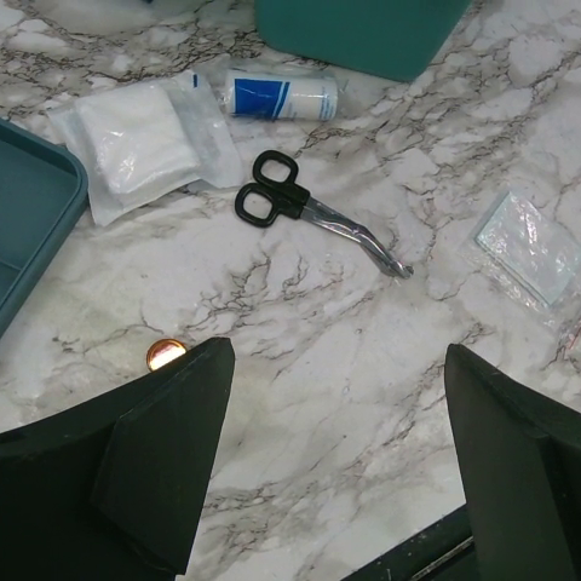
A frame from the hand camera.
the small packet @ <148, 138> z distance from camera (meters) ... 0.318
end effector advance needed to reach the dark teal compartment tray @ <24, 184> (meters) ... 0.173
the dark teal compartment tray @ <24, 184> horizontal side vs hand ... left
required lateral move for the small packet @ <148, 138> ... left
